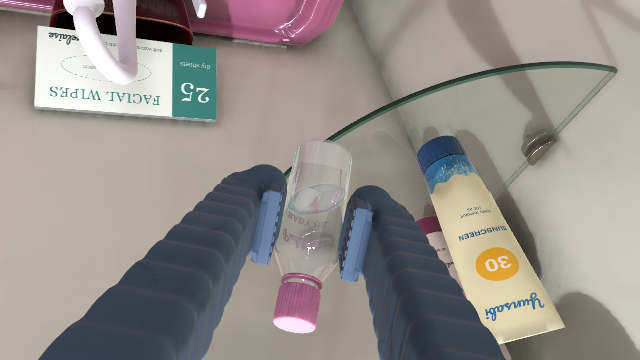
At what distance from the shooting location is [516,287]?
13.79 inches

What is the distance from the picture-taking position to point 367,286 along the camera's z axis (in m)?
0.24

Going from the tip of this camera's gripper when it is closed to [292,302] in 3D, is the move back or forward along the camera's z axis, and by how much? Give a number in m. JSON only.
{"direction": "back", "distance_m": 0.028}

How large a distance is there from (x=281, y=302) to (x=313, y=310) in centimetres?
1.6

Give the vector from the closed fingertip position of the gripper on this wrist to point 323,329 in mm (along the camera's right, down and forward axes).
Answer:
(7, 97, 141)

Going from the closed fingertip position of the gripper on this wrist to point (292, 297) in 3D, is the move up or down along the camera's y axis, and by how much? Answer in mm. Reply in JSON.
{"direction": "down", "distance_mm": 36}

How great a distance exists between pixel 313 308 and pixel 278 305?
18mm

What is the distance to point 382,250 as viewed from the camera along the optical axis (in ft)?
0.73

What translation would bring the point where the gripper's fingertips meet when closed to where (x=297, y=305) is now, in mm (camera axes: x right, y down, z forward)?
(-7, 39, -29)

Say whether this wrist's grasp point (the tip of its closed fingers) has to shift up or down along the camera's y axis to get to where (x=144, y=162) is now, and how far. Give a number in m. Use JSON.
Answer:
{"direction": "up", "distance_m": 0.037}

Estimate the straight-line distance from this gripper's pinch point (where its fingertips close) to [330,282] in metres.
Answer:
0.18

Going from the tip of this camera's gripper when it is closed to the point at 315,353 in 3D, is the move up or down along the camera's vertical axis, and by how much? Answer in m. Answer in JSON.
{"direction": "down", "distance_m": 0.111}

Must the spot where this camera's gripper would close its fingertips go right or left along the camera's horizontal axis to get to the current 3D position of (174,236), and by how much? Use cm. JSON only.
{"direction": "left", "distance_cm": 4.2}

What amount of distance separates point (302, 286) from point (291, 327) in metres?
0.02

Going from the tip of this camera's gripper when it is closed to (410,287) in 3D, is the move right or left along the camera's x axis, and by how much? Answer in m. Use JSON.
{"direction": "right", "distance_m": 0.032}

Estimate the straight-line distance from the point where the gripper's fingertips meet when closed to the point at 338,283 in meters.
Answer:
0.19

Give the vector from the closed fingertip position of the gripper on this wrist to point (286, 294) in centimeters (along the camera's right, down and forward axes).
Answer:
(-1.3, 3.5, -2.4)

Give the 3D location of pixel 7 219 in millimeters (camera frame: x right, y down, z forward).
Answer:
(-229, 29, 409)

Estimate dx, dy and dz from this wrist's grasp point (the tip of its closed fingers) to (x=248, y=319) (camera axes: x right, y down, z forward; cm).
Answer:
(-5.1, 8.4, 12.4)

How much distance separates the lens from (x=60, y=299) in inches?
15.20
